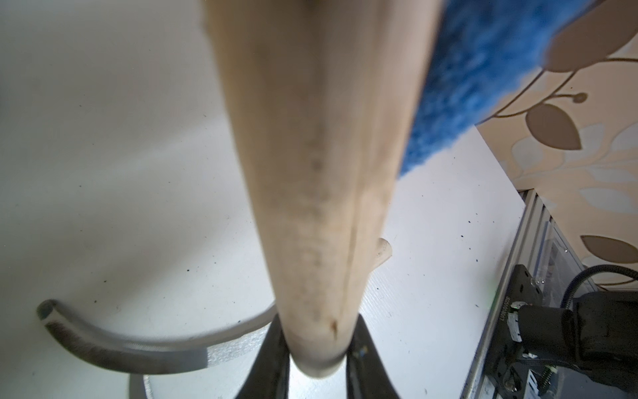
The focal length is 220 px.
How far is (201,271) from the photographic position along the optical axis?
0.18 m

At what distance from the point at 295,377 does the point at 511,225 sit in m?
0.51

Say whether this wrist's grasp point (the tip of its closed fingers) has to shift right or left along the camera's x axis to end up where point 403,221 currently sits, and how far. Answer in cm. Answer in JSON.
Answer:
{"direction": "right", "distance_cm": 11.5}

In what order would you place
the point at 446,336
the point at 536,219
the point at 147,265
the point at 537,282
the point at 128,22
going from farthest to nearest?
the point at 536,219, the point at 537,282, the point at 446,336, the point at 128,22, the point at 147,265

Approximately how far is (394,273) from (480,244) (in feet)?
0.64

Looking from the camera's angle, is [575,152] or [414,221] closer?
[414,221]

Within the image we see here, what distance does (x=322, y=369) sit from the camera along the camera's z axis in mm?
70

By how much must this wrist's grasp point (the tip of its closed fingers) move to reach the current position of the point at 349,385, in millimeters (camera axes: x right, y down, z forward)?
(9, -2, -34)

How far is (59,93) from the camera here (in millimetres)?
174

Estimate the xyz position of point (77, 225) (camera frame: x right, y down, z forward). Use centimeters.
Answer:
(-17.2, 1.8, 16.0)

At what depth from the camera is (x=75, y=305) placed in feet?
0.49

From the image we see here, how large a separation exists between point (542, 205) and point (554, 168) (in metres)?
0.08

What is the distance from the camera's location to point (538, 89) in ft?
1.38

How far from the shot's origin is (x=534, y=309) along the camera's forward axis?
32.8cm

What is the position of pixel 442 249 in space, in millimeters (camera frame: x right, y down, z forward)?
(179, 67, 319)

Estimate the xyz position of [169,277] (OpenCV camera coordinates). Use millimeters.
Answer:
(-116, 58, 175)

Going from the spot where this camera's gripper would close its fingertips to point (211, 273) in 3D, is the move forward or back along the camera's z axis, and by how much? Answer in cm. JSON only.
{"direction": "forward", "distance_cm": 9.3}

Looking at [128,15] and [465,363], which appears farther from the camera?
[465,363]

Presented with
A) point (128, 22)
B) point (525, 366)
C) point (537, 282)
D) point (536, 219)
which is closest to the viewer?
point (128, 22)

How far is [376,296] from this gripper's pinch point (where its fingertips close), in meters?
0.18

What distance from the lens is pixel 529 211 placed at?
1.521ft

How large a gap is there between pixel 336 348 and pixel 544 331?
16.29 inches

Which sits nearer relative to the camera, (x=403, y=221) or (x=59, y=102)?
(x=59, y=102)

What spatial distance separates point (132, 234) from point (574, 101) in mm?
669

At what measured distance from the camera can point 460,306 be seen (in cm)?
30.7

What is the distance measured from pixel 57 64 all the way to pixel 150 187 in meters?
0.12

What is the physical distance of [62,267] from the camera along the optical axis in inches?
5.97
